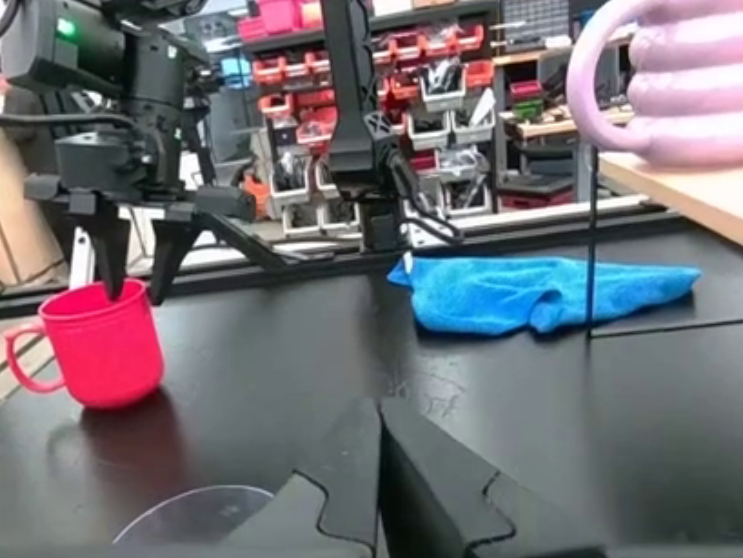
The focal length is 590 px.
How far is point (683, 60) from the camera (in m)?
0.31
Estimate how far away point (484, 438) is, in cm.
37.7
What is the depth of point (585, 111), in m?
0.33
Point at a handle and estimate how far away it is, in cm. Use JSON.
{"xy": [582, 84], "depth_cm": 32.1}
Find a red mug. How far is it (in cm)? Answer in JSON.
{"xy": [99, 329], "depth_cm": 45.8}
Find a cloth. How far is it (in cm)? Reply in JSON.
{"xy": [478, 297], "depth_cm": 54.5}
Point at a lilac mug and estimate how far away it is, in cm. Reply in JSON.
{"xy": [720, 39], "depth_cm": 29.7}
